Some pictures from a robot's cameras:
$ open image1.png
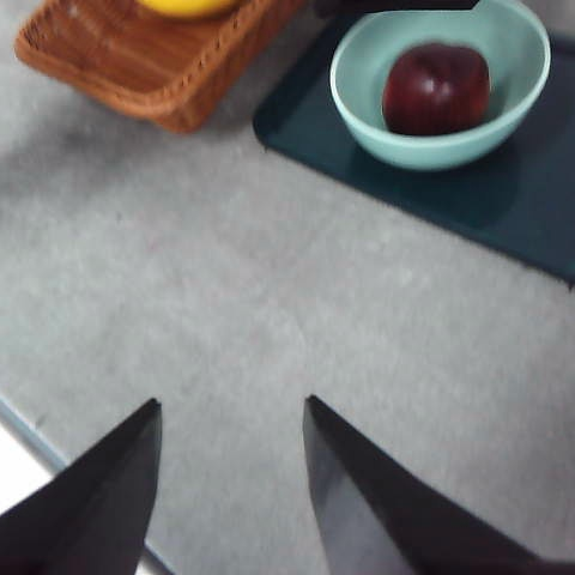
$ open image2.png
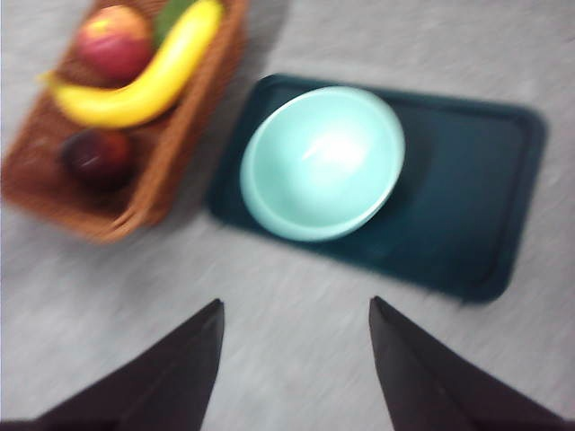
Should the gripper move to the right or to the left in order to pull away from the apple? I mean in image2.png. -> right
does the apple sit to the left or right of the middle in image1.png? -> right
